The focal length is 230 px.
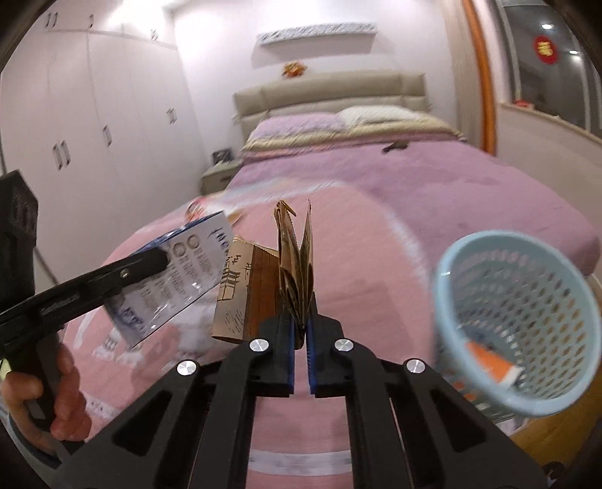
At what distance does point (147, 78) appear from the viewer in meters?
1.15

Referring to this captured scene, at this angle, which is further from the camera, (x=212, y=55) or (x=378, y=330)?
(x=212, y=55)

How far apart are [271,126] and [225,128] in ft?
2.60

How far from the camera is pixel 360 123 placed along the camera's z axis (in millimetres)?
1485

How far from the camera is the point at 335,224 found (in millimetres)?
303

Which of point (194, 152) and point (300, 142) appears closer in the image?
point (300, 142)

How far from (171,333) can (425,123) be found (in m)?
1.91

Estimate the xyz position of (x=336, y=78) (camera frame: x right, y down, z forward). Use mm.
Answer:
(321, -1508, 1693)

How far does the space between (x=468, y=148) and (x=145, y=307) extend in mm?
1788

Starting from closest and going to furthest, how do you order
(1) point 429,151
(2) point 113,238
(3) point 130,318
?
(3) point 130,318
(2) point 113,238
(1) point 429,151

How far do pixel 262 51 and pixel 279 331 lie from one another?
248.1 cm

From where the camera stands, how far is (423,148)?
1241 millimetres

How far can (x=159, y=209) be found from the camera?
1.42 meters

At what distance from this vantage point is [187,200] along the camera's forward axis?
1822mm

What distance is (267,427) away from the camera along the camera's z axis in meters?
0.12

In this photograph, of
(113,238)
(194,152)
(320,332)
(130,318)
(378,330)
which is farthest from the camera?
(194,152)

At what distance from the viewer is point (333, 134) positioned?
1.46 m

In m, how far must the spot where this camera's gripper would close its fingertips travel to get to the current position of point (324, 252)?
0.14

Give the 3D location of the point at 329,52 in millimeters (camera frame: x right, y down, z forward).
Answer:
(280, -1861, 1648)

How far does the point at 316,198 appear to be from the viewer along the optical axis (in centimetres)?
36.8

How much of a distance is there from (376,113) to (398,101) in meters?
0.57

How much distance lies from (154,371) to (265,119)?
2.11 metres

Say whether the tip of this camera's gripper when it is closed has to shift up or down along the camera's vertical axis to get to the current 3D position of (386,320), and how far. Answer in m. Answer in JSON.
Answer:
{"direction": "down", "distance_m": 0.027}

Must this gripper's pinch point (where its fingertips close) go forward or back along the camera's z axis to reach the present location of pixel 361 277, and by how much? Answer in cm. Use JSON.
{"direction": "forward", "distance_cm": 9.4}

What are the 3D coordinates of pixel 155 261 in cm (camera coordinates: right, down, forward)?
(-10.4, 1.2, 14.3)

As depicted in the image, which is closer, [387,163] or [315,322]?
[315,322]

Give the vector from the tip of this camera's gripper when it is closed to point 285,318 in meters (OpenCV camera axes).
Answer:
(-0.008, -0.005, -0.032)
